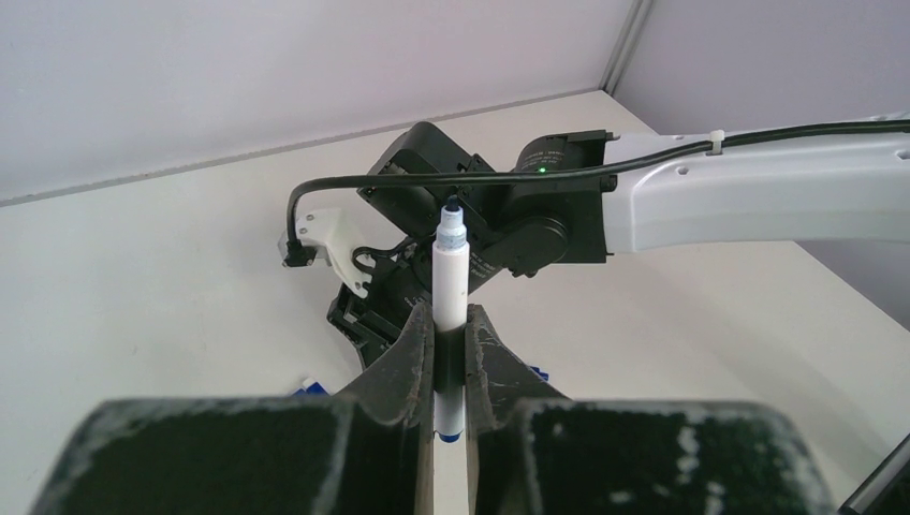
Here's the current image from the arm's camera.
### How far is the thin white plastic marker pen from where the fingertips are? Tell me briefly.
Distance is 0.044 meters.

